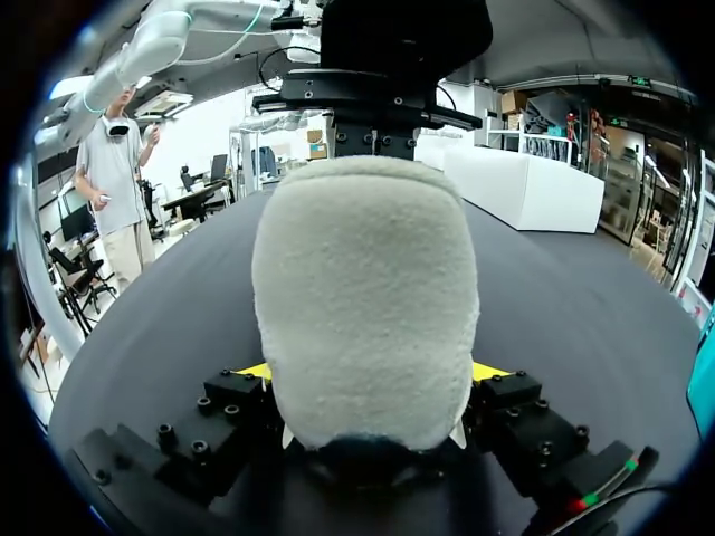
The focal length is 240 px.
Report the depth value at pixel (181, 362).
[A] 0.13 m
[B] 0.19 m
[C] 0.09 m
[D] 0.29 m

[A]

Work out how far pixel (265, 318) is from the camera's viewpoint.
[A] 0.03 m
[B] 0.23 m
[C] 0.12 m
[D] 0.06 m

[D]

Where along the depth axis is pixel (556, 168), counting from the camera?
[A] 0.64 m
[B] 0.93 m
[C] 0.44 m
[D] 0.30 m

[D]

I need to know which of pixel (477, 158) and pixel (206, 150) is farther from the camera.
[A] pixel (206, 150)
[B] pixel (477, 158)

[A]

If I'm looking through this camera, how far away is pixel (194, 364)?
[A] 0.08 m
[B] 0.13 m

[B]

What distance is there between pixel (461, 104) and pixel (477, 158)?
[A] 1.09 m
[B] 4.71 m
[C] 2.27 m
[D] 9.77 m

[B]

